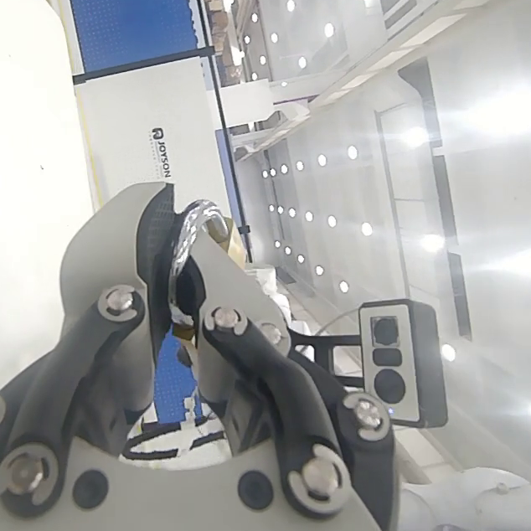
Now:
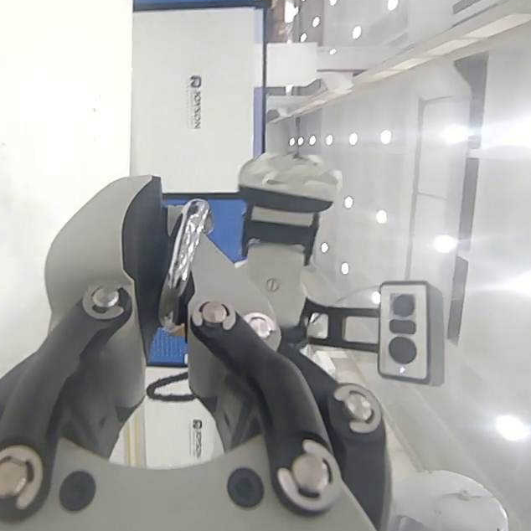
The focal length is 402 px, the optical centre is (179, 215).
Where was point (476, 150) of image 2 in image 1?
[439, 148]
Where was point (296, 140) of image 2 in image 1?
[269, 172]
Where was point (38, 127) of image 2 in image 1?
out of view
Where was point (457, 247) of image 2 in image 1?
[446, 244]
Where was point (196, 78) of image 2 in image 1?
[157, 130]
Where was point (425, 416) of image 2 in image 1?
[458, 422]
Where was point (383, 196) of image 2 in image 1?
[363, 209]
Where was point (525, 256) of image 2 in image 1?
[512, 239]
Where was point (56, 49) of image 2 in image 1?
out of view
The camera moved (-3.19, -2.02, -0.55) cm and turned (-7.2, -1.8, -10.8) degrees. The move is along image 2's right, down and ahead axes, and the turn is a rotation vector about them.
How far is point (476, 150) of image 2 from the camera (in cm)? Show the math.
Match in image 1: (439, 148)
Lens distortion: too large to triangulate
Depth: about 396.2 cm
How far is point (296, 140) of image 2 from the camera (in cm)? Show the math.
Match in image 1: (269, 172)
Lens distortion: small
With the camera's turn undone = (269, 172) rotated by (7.2, 1.8, 10.8) degrees = (296, 139)
Parallax in y = 139 - 140 = -1 px, too small to triangulate
Depth: about 759.6 cm
